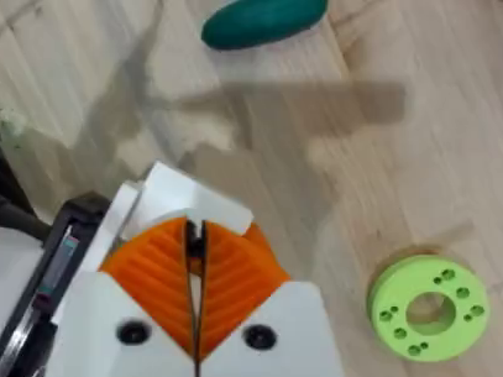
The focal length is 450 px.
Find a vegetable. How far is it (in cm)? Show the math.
Pixel: (262, 20)
Edges: (203, 25), (314, 25)
Span in the image = 314 - 203 = 111 px
True span ≈ 7.9 cm
Distance = focal length · true span / span in the image = 450 · 7.9 / 111 = 32.0 cm
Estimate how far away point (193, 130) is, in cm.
36.5
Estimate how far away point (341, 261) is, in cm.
37.2
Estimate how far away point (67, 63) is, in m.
0.367
